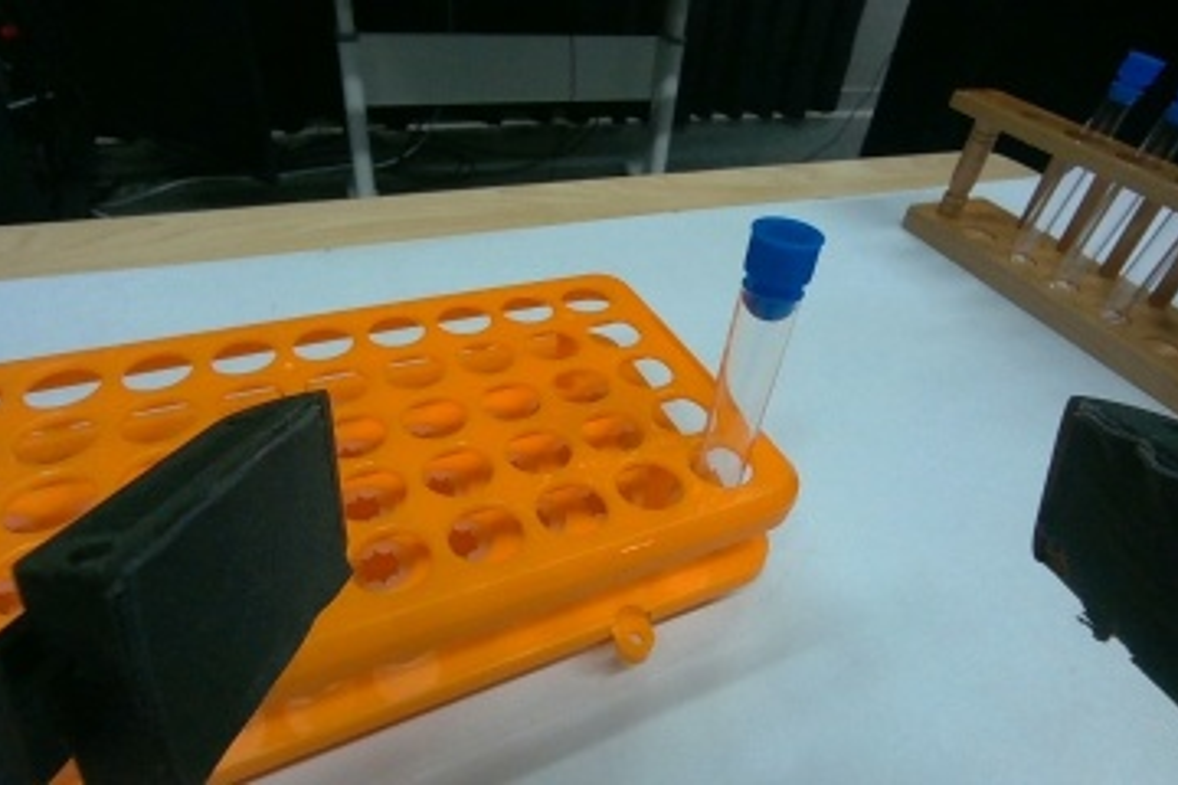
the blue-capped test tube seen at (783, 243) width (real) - 0.5 in
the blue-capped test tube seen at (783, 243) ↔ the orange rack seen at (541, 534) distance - 3.4 in
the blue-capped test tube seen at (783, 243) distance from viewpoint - 6.0 in
